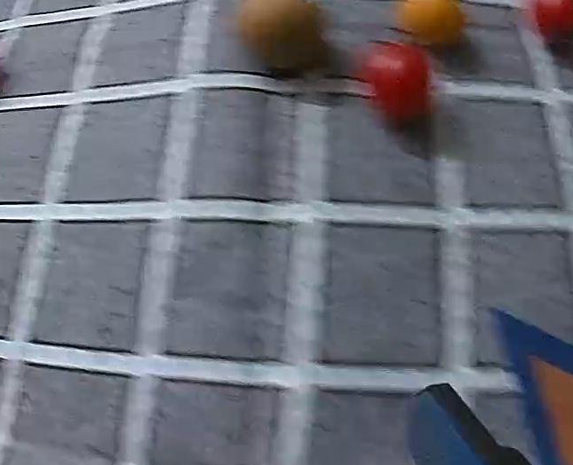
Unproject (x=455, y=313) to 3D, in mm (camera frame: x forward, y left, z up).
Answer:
(134, -44, -20)

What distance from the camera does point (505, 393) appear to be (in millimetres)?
125

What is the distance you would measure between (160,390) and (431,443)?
2.62 inches

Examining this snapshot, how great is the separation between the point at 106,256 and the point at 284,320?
52mm

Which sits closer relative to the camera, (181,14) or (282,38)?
(282,38)

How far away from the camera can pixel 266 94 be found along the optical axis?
0.163 m

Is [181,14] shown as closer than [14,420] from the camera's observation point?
No

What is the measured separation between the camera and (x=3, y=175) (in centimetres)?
15.9

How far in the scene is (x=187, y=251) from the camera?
5.67 inches

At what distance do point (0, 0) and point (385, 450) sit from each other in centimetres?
22.3

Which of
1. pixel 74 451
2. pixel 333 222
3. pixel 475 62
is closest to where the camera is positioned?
pixel 74 451

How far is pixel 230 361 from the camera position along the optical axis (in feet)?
0.432

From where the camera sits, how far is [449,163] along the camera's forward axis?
15.1 cm

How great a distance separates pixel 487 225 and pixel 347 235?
39 millimetres

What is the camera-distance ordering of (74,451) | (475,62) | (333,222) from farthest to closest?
(475,62), (333,222), (74,451)

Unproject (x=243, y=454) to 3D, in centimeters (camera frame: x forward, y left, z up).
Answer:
(12.2, 0.9, -5.3)

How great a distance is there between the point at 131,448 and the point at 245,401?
0.031 metres

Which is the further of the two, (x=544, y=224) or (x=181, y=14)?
(x=181, y=14)

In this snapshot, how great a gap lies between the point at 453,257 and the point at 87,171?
108 mm

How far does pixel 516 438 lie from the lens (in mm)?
120

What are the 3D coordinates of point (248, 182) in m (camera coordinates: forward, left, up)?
(0.151, 0.010, 0.014)

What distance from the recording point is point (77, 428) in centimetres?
12.6

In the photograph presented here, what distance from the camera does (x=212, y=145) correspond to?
0.157 metres
